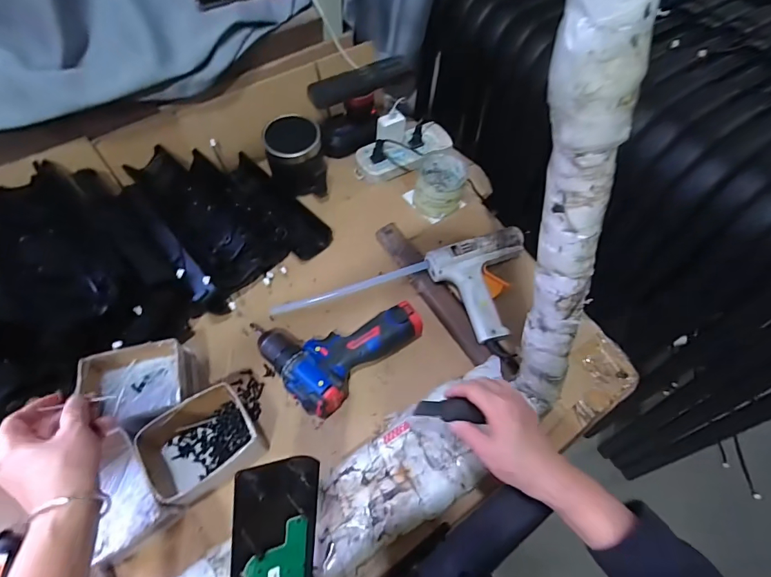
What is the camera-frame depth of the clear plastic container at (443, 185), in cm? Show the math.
Edges: (440, 151), (440, 219)
True size across the line of sight ≈ 11.7 cm
Size in the image = 219 - 151 = 68 px
Focal length ≈ 420 px
Distance = focal length · true size / size in the image = 420 · 11.7 / 68 = 72.3 cm
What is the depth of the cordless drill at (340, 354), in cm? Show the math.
Edges: (259, 351), (422, 325)
True size across the line of sight ≈ 23.8 cm
Size in the image = √((422 - 259)² + (351 - 325)²) = 165 px
Distance = focal length · true size / size in the image = 420 · 23.8 / 165 = 60.6 cm
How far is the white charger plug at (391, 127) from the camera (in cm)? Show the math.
Edges: (395, 109), (395, 141)
True size across the line of sight ≈ 5.8 cm
Size in the image = 141 - 109 = 32 px
Distance = focal length · true size / size in the image = 420 · 5.8 / 32 = 76.1 cm
